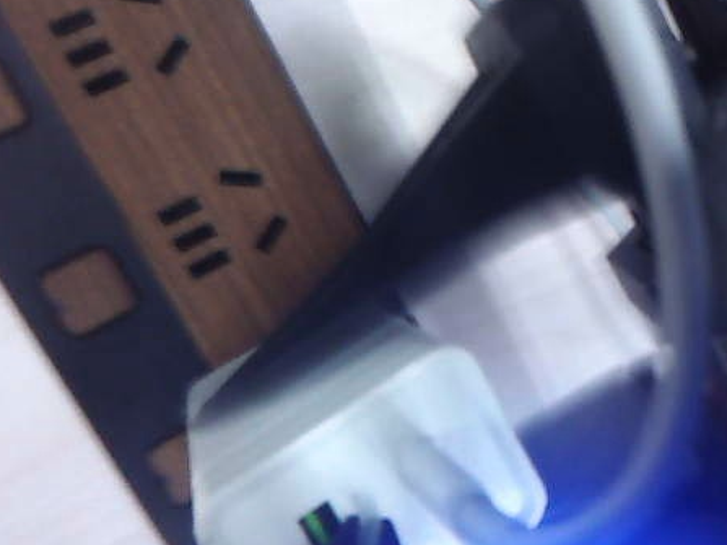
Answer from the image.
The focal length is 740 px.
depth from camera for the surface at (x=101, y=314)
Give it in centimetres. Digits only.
14.9
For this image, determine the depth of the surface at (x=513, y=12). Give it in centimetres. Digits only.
7.7
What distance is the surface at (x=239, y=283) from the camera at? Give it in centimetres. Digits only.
15.3
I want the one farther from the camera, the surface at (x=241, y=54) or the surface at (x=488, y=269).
surface at (x=488, y=269)
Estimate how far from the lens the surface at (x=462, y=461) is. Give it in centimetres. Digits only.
10.5
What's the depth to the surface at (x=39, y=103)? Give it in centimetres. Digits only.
14.0
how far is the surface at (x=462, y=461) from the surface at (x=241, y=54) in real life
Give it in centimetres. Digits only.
8.9
